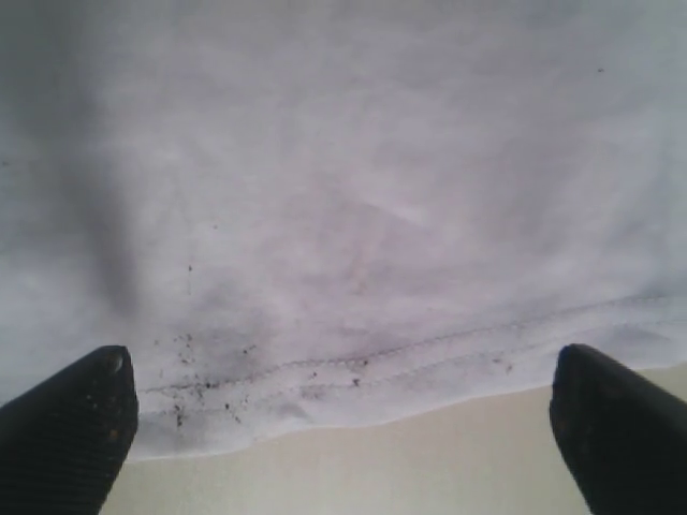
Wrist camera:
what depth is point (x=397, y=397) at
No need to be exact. 14 cm
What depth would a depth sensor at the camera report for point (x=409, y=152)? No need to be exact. 13 cm
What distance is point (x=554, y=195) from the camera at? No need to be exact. 14 cm
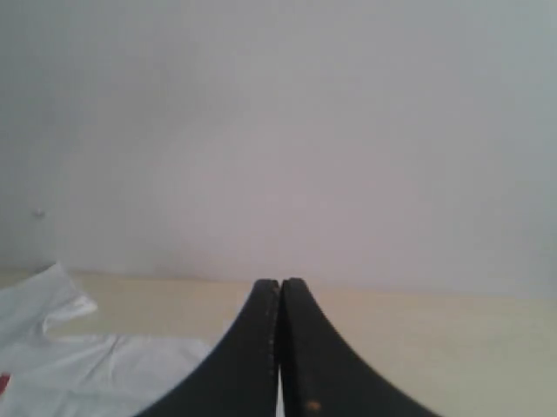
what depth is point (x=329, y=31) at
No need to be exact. 52 cm
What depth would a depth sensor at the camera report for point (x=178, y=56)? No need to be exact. 55 cm
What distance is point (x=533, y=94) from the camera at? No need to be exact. 53 cm
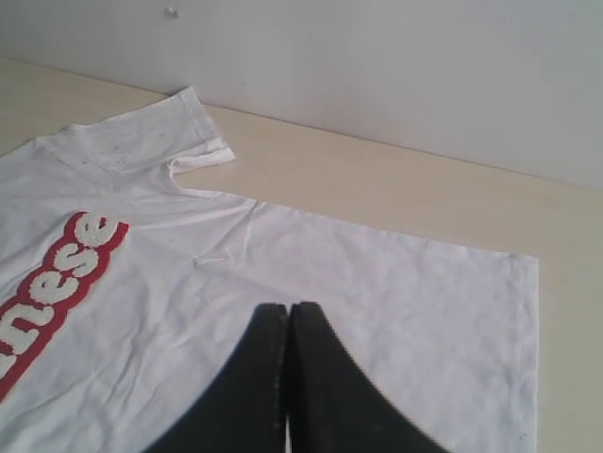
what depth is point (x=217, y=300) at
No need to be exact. 52 cm
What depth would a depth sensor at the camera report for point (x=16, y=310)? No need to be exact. 51 cm
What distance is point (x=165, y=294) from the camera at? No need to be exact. 52 cm
